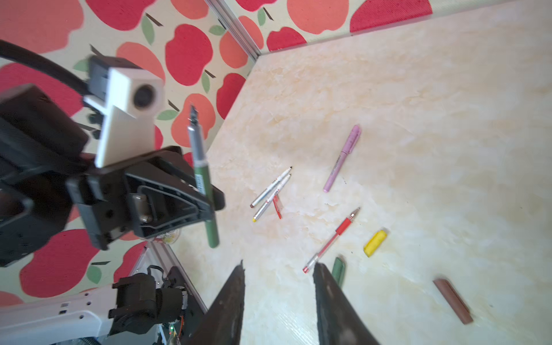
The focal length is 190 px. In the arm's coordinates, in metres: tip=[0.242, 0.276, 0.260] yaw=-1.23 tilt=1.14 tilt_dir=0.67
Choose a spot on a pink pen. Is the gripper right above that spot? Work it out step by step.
Pink pen: pixel (342, 160)
Where the gripper would land: (377, 286)
Offset right in the image ~ -0.010 m
Offset up in the image ~ 0.197 m
Image right, in the arm's axes = (cos(yaw), sin(yaw)) = (cos(-1.23), sin(-1.23)) = (0.334, -0.942)
Image up, in the arm's axes = (-sin(yaw), cos(yaw)) = (0.942, 0.334)
Move = offset right * image right + offset up * image up = -0.010 * (0.334, -0.942) + 0.197 * (0.942, 0.334) = (0.182, 0.075) m
Goal = tip + move = (0.242, 0.276) + (0.182, 0.075) = (0.424, 0.351) m
Length of the move = sqrt(0.182**2 + 0.075**2) = 0.197 m
Lined up (within 0.02 m)? 0.197 >= 0.02, so no
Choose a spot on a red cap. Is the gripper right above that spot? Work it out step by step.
Red cap: pixel (277, 207)
Where the gripper would land: (377, 286)
Offset right in the image ~ -0.165 m
Offset up in the image ~ 0.145 m
Image right, in the arm's axes = (cos(yaw), sin(yaw)) = (cos(-1.23), sin(-1.23)) = (0.334, -0.942)
Image up, in the arm's axes = (-sin(yaw), cos(yaw)) = (0.942, 0.334)
Move = offset right * image right + offset up * image up = -0.165 * (0.334, -0.942) + 0.145 * (0.942, 0.334) = (0.081, 0.204) m
Goal = tip + move = (0.242, 0.276) + (0.081, 0.204) = (0.323, 0.480) m
Length of the move = sqrt(0.081**2 + 0.204**2) = 0.219 m
Lined up (within 0.02 m)? 0.219 >= 0.02, so no
